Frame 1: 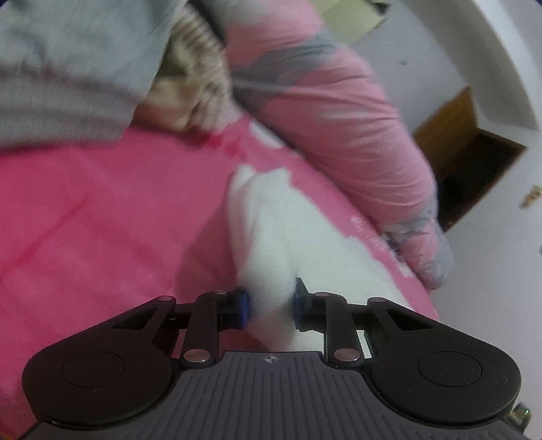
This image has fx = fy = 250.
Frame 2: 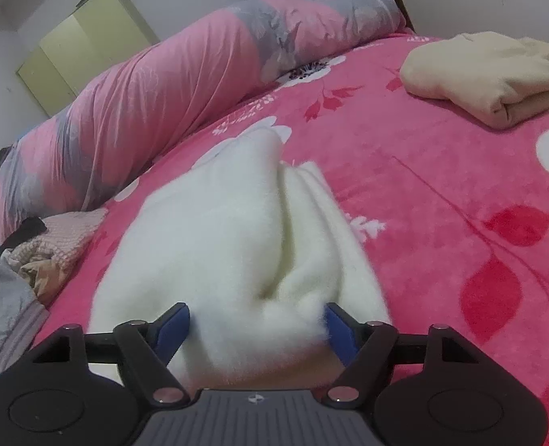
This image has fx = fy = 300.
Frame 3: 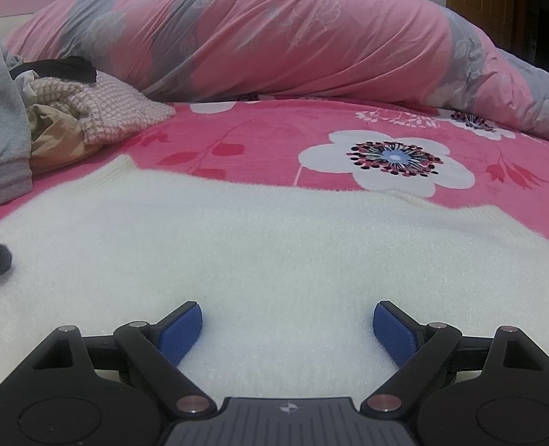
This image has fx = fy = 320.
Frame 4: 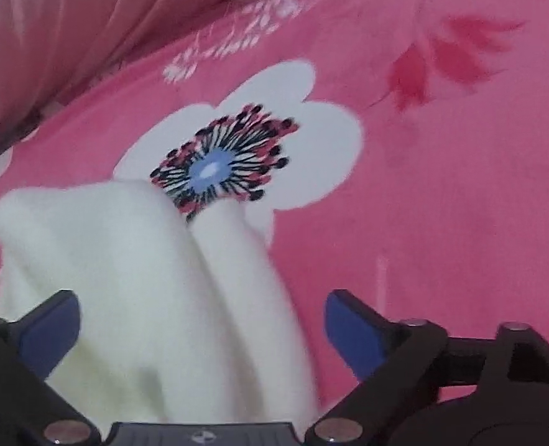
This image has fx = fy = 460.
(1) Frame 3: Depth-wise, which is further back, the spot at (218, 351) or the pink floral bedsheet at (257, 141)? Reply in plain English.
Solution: That's the pink floral bedsheet at (257, 141).
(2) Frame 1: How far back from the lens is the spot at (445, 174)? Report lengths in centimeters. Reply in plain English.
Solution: Roughly 230.5 centimetres from the viewpoint.
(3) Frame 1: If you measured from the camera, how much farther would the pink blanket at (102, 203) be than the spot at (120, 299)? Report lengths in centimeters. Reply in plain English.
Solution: It's 2.8 centimetres farther away.
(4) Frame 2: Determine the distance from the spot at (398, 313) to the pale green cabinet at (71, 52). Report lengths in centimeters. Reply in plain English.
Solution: 252.6 centimetres or so.
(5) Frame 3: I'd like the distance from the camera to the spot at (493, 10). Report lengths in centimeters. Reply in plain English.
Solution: Its depth is about 159.8 centimetres.
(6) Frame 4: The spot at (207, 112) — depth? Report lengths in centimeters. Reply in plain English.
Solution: Depth: 41.4 centimetres.
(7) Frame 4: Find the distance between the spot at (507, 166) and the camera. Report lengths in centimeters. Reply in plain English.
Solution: About 24.5 centimetres.
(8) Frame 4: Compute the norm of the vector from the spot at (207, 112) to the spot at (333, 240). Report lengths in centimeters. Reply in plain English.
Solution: It's about 20.7 centimetres.
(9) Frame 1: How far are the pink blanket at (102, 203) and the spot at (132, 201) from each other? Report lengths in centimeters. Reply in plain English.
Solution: Close to 2.7 centimetres.
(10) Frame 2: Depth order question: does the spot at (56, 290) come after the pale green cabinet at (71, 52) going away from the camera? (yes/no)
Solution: no
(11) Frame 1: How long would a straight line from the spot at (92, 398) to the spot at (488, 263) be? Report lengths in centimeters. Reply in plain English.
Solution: It's about 202.3 centimetres.
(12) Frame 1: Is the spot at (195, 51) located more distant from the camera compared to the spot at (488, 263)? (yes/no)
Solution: no
